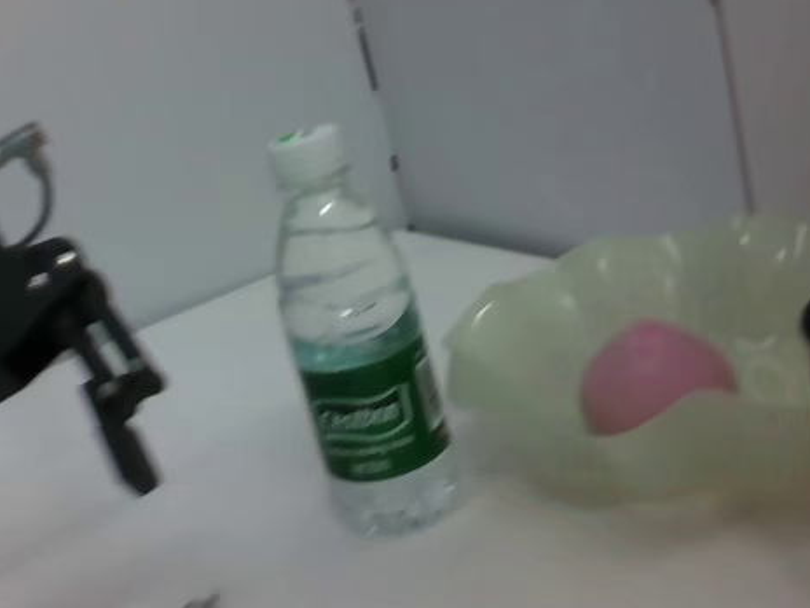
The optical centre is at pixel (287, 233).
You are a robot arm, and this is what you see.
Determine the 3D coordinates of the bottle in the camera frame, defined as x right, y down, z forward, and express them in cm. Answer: (2.6, 2.9, 44.3)
